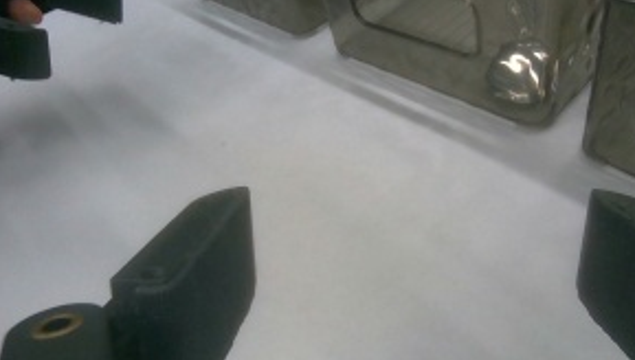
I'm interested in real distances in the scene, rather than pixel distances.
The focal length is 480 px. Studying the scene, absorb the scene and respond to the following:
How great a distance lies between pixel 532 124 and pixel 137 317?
203 mm

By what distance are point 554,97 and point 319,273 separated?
0.13 metres

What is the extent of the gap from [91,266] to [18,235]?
2.28 inches

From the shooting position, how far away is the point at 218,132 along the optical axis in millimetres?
287

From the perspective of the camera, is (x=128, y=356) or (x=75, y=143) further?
(x=75, y=143)

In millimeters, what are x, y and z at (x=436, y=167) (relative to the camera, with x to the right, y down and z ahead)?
(57, -6, 222)

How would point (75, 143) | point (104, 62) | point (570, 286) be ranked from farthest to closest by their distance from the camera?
point (104, 62), point (75, 143), point (570, 286)

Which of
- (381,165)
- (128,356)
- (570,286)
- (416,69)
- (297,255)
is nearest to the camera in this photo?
(128,356)

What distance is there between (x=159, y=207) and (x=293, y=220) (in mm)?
76

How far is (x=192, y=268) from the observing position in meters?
0.07

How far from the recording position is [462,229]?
0.20 meters

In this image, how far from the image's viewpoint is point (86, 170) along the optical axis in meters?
0.29

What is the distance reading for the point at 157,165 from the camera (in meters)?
0.28

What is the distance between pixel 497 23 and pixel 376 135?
0.271 ft

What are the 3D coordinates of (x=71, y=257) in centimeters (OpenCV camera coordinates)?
(-11.8, 3.8, 24.4)

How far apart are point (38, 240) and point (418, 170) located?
196mm

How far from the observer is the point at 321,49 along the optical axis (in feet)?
1.06

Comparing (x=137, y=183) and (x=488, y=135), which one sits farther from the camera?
(x=137, y=183)

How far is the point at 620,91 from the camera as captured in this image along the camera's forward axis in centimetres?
16.8

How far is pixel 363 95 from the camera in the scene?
0.28 metres

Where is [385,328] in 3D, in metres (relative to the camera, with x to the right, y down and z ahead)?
(0.026, 0.055, 0.175)

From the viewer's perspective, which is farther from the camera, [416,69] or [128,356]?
[416,69]

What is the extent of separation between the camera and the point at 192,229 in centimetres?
8.1
